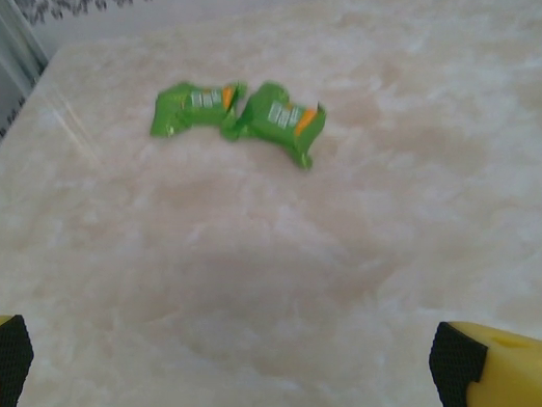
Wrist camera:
[request] how far do I still have to push forward to be even with the green packets at (239,120)
[reply] 26.4 centimetres
[request] What's the horizontal offset of the green packets at (239,120) from the tool tip in this view?
[reply] right 0.8 centimetres
